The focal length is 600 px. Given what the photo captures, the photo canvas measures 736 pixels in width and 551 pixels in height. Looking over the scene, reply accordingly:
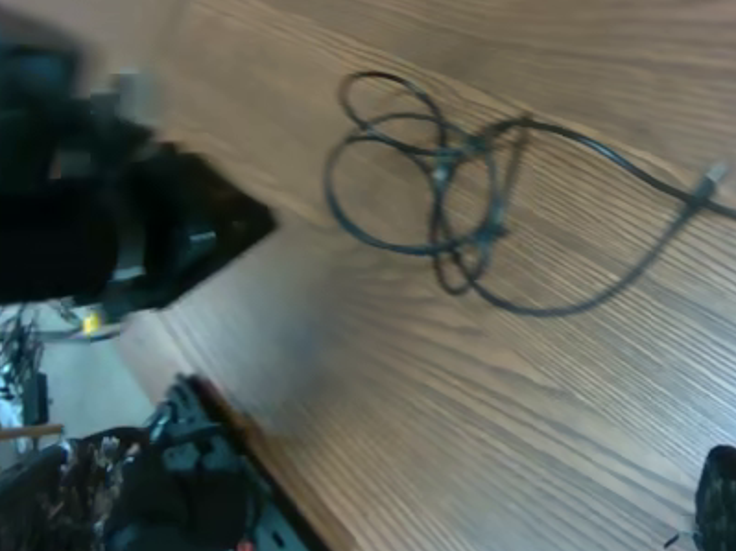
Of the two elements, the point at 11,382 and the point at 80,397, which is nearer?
the point at 80,397

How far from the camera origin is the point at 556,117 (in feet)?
1.429

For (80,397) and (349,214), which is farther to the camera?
(80,397)

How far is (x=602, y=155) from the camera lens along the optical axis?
40.7cm

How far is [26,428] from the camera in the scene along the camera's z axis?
2.332 meters

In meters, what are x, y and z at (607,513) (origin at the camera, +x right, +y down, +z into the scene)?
(0.144, 0.143, 0.352)

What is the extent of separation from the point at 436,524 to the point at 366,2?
48.6 cm

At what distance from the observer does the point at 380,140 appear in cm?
53.6

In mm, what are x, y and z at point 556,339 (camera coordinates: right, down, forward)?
(127, 43, 396)

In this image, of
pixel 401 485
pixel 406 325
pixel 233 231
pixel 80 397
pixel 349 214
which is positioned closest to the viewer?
pixel 233 231

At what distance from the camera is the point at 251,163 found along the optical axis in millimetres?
638

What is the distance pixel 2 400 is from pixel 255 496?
251.2cm

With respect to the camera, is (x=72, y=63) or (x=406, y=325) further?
(x=406, y=325)

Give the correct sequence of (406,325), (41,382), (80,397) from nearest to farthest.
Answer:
(406,325) < (80,397) < (41,382)

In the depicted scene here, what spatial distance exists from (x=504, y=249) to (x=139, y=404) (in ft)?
1.413

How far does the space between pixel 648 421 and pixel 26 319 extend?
2.884 metres

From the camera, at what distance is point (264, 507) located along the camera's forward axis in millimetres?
478

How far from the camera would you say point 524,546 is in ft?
1.238

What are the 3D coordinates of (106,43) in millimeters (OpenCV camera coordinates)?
(-343, -306, 799)

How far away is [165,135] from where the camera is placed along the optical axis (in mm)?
758

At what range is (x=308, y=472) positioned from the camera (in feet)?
1.623

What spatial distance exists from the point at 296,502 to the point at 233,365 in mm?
146

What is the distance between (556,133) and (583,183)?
4.8cm
